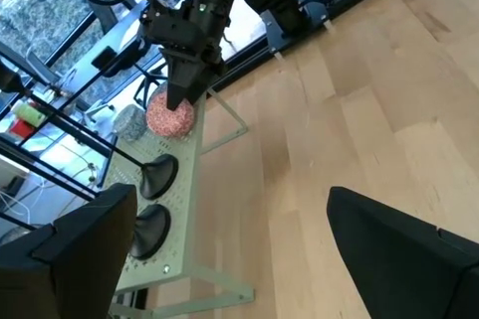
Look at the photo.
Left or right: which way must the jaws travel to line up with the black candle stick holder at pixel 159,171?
Left, that's it.
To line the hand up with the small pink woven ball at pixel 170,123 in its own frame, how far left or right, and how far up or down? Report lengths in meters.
The alignment correction needed for the small pink woven ball at pixel 170,123 in the gripper's frame is 0.052m to the left and 0.069m down.
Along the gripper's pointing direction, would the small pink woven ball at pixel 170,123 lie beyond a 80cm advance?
no
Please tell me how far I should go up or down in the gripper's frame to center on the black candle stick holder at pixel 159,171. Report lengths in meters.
The up/down offset of the black candle stick holder at pixel 159,171 from the tool axis, in the tool frame, is 0.126m down.
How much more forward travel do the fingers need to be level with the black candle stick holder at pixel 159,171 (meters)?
0.293m or so.
